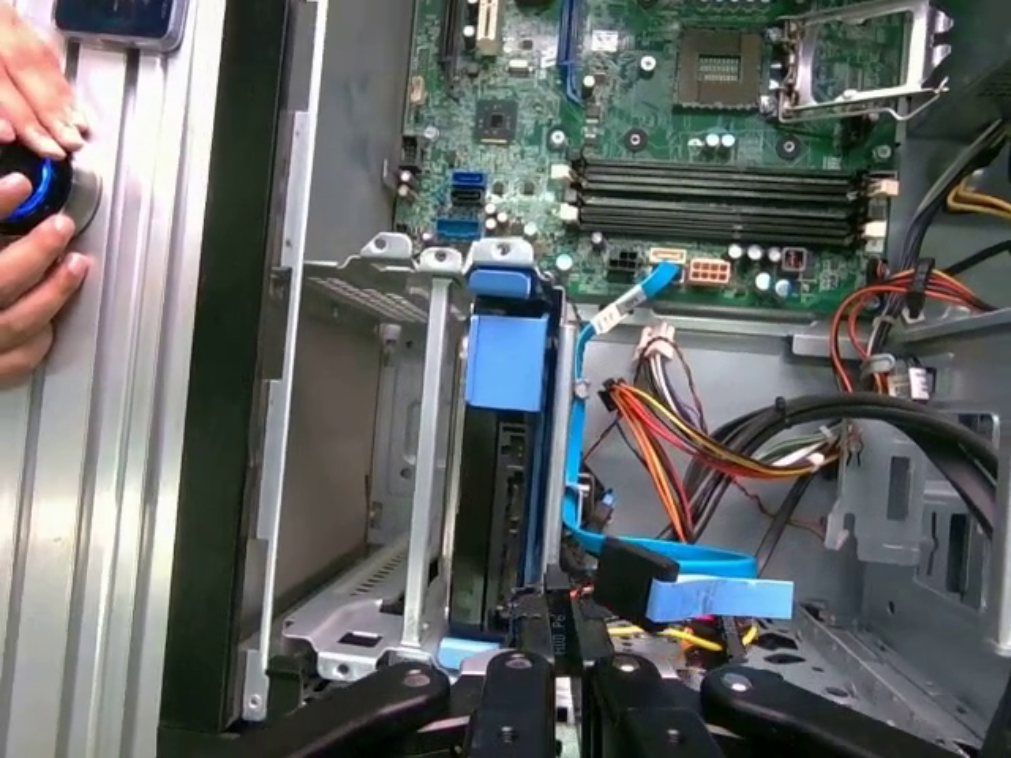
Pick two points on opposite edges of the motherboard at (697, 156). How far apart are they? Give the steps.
Physical size ~ 24.2 cm
Opposite edges: (402, 156), (893, 156)
Size in pixels = 893 - 402 = 491 px
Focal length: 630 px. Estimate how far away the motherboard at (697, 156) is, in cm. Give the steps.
Distance = focal length * physical size / size in pixels = 630 * 24.2 / 491 = 31.1 cm
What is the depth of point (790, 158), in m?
0.306
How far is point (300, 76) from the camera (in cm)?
17.5
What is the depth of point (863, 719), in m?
0.097
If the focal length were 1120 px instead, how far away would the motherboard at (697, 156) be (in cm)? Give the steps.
Distance = focal length * physical size / size in pixels = 1120 * 24.2 / 491 = 55.2 cm
